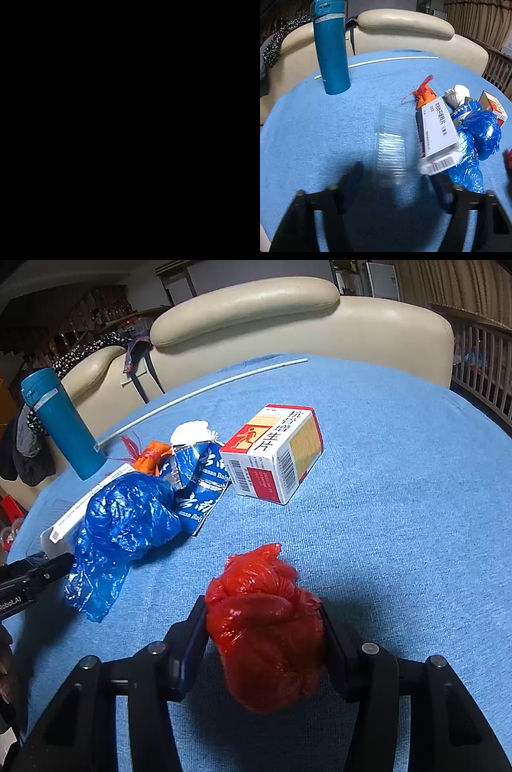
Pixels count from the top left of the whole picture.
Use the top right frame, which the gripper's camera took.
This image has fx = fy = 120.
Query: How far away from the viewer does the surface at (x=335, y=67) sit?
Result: Around 20.0 cm.
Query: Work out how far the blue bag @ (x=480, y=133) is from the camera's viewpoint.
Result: Around 10.4 cm.
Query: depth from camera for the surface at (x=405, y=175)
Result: Around 12.8 cm.
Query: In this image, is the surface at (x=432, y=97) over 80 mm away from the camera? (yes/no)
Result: Yes.
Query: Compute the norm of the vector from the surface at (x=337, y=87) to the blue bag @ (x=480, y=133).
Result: Around 26.2 cm.
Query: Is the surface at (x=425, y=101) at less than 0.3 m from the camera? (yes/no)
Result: Yes.
